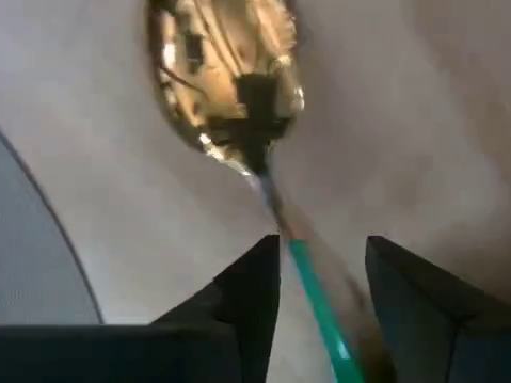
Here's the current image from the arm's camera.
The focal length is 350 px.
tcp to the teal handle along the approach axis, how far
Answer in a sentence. It's 0.4 in.
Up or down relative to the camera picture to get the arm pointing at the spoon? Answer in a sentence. Shift up.
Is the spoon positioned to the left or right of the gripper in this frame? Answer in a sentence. That's left.
